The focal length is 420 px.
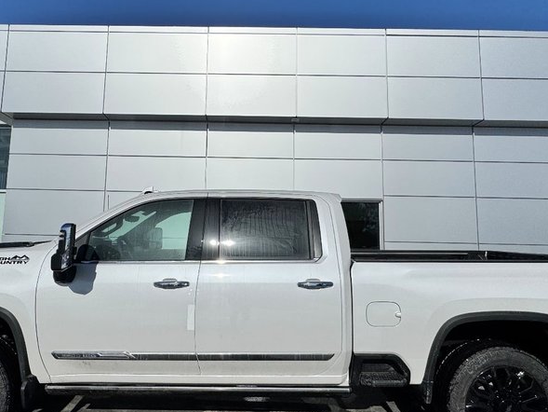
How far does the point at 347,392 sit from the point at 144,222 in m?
2.20

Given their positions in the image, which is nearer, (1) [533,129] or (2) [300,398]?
(2) [300,398]

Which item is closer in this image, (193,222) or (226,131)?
(193,222)

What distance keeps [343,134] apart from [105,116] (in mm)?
5240

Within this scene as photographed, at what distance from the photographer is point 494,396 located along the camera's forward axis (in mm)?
3551

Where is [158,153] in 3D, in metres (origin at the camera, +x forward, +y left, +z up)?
(9.12, 2.59, 1.17)

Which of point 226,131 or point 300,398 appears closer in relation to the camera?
point 300,398

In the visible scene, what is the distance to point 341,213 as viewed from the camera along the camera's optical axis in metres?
3.84

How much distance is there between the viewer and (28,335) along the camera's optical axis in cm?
323

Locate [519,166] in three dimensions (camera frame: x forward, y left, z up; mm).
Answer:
(9686, -5284, 872)

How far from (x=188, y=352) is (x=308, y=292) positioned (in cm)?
107

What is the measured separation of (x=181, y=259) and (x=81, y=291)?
832mm

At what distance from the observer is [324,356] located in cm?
341

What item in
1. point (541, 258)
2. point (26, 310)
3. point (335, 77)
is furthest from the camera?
point (335, 77)

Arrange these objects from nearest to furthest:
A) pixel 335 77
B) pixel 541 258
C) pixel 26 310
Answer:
pixel 26 310, pixel 541 258, pixel 335 77

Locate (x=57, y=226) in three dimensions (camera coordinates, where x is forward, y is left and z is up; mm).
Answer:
(8863, 4788, -434)

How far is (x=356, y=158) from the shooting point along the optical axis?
9.49m

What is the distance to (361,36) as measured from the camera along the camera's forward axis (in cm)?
923

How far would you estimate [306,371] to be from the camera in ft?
11.3

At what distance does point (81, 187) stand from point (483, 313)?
26.5 ft

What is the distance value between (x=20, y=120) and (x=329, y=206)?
8224 mm

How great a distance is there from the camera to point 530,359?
139 inches

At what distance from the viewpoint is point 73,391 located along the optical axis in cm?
330
